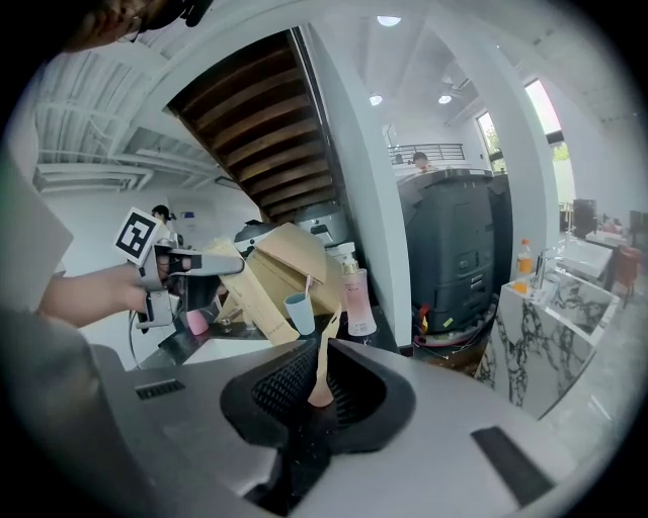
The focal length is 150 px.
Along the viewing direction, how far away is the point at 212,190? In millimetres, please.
It's roughly 2400 mm from the lens.
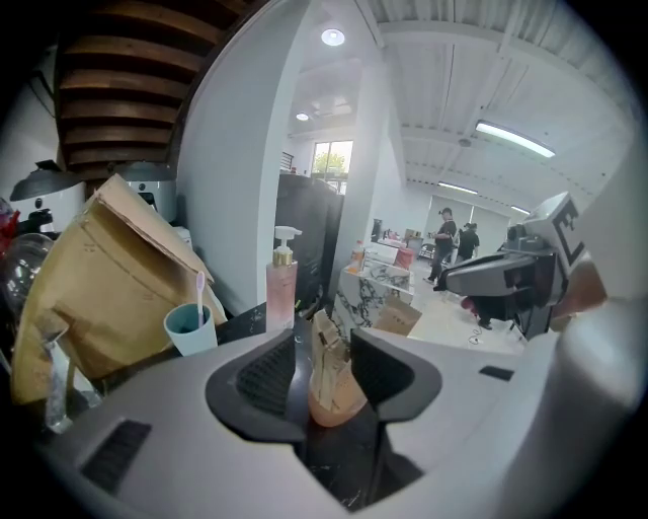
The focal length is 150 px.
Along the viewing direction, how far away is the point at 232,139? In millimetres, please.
It's roughly 609 mm from the lens.
